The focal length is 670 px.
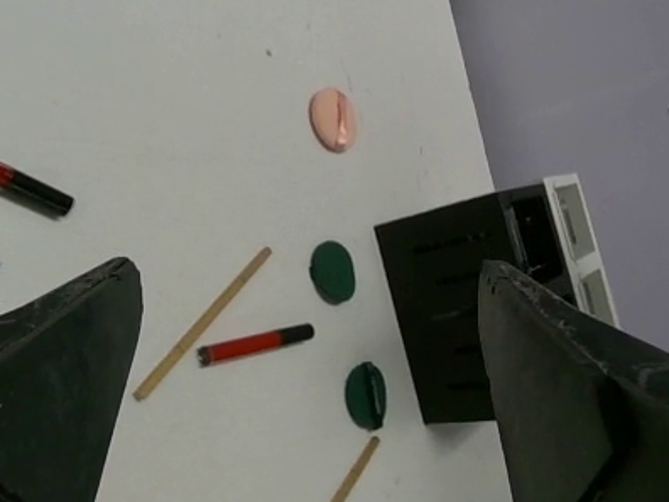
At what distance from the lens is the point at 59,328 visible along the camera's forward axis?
108mm

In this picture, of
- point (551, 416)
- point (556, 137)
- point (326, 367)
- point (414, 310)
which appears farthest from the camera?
point (556, 137)

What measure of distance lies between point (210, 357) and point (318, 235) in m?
0.16

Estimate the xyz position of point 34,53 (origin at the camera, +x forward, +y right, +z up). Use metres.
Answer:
(0.383, -0.178, 0.117)

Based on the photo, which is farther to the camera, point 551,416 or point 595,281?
point 595,281

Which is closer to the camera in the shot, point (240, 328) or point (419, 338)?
point (240, 328)

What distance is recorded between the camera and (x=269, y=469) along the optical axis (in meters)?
0.47

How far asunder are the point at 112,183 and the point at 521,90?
2.086 feet

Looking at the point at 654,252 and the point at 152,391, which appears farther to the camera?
the point at 654,252

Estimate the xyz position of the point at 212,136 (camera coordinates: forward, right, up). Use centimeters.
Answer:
(48.3, -9.0, 8.5)

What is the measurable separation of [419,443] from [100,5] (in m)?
0.45

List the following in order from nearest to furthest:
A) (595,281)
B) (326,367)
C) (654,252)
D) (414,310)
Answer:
(326,367) < (414,310) < (595,281) < (654,252)

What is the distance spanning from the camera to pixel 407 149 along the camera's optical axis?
0.70m

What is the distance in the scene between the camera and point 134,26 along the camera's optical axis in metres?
0.44

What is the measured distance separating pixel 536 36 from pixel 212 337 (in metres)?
0.64

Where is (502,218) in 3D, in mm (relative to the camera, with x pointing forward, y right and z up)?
(544, 138, 27)

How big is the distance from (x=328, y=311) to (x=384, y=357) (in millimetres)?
81

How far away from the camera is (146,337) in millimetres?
409

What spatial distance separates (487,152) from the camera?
3.000ft

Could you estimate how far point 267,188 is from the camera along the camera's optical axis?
51.9cm

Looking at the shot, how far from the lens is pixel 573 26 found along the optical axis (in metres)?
0.83

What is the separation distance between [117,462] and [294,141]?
0.29m

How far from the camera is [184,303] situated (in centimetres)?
43.7
